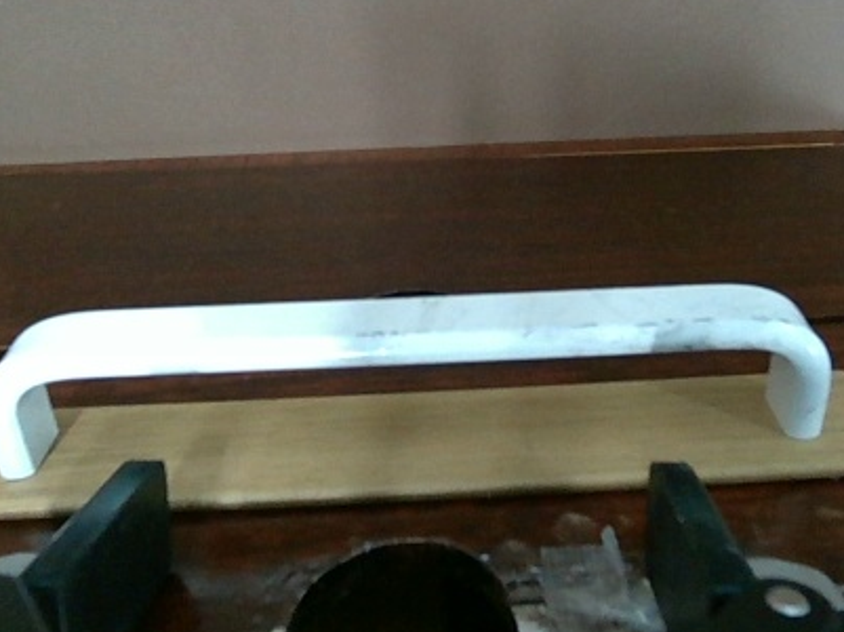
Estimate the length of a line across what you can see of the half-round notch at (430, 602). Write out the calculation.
Actual size ≈ 3.7 cm
Opposite edges: (291, 617), (507, 595)
Size in the image = √((507 − 291)² + (617 − 595)²) = 217 px
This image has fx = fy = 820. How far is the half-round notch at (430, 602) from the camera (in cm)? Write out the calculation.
Distance = focal length × actual size / size in the image = 820 × 3.7 / 217 = 14.0 cm
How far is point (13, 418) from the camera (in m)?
0.156
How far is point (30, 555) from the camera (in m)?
0.148
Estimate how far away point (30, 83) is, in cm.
28.8
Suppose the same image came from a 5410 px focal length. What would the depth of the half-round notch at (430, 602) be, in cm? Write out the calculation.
Distance = focal length × actual size / size in the image = 5410 × 3.7 / 217 = 92.2 cm
